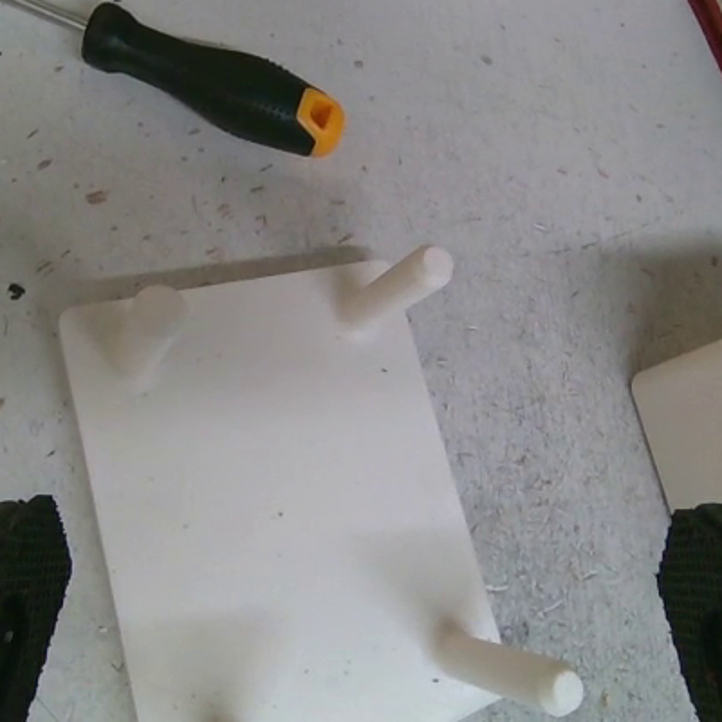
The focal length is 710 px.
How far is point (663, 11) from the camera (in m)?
0.415
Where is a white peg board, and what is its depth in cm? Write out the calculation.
Location: (286, 531)
Edge pixels: (103, 546), (450, 477)
Span in the image = √((450 - 103)² + (546 - 477)²) = 354 px
True span ≈ 11.8 cm
Distance = focal length · true span / span in the image = 710 · 11.8 / 354 = 23.7 cm
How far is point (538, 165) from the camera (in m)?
0.337
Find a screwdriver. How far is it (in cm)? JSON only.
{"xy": [244, 94], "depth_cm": 25.4}
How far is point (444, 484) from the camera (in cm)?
25.3
